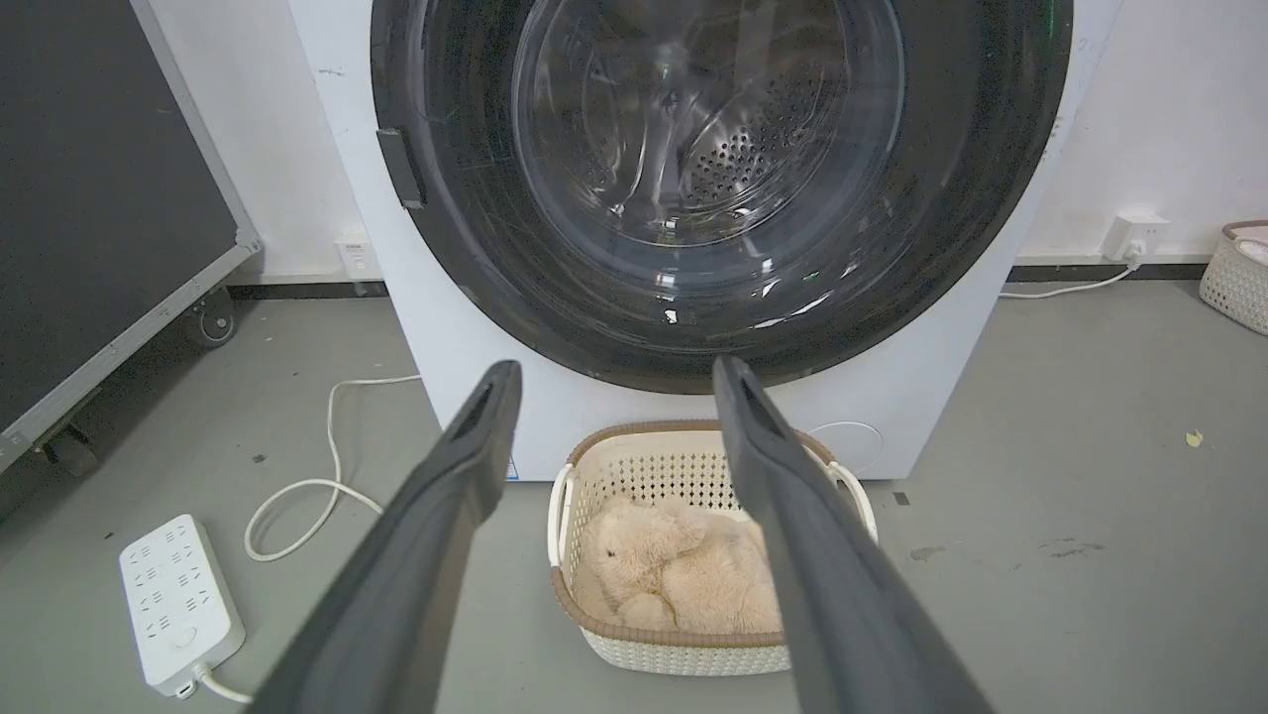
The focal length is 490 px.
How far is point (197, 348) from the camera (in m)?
1.06
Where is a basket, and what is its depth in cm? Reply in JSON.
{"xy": [654, 459], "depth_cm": 59.5}
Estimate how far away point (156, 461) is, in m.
0.79
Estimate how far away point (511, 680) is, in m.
0.51
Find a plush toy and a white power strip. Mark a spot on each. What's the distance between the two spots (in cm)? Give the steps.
Plush toy: at (676, 558), depth ~ 49.1 cm
White power strip: at (186, 626), depth ~ 53.8 cm
Difference in the image plane ~ 57.4 cm
Depth difference = 53.8 - 49.1 = 4.7 cm
Straight-line distance = sqrt(difference in the image plane**2 + depth difference**2) = sqrt(57.4**2 + 4.7**2) = 57.6 cm
